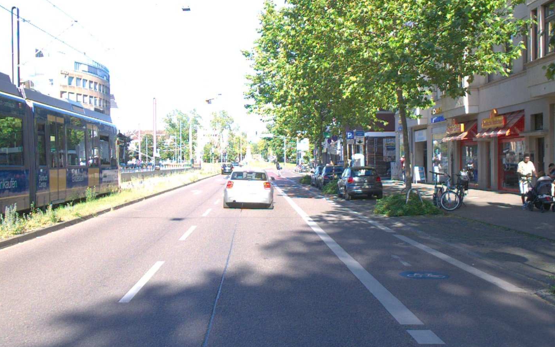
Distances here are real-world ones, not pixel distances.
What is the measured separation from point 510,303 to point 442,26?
14454mm

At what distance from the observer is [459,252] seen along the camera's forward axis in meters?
12.4

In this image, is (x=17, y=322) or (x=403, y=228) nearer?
(x=17, y=322)

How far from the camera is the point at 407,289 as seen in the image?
329 inches

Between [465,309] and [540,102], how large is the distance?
20025 millimetres

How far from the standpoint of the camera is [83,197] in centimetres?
2105

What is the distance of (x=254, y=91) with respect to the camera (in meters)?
35.7

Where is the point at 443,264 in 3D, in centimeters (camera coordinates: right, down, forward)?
(277, 145, 1068)

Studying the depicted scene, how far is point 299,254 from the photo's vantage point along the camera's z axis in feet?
38.2

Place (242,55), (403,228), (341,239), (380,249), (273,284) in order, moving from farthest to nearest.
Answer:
(242,55) → (403,228) → (341,239) → (380,249) → (273,284)

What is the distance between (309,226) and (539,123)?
13.8m

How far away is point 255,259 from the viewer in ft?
35.7

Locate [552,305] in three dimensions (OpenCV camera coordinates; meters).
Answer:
(3.21, 1.47, 7.48)

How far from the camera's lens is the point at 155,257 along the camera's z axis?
10.8 metres

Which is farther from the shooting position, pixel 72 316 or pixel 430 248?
pixel 430 248

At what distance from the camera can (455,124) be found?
1331 inches

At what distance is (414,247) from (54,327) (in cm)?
847

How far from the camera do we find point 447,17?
698 inches

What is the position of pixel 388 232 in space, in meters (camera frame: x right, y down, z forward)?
(2.81, 1.42, 16.19)

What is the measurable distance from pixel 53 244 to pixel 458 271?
7.67 meters

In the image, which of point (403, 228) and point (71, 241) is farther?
point (403, 228)

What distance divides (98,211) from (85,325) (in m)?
13.1

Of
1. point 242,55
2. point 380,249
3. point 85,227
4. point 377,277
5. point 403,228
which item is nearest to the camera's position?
point 377,277
